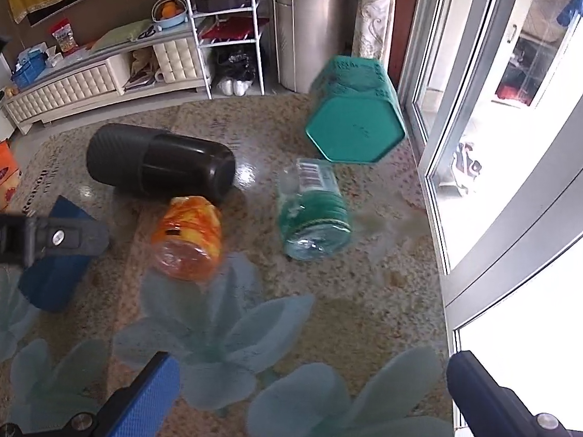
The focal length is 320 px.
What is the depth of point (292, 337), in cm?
27.1
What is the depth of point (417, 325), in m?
0.276
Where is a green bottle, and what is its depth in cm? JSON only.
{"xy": [314, 220], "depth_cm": 24.9}
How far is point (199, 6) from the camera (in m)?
1.036
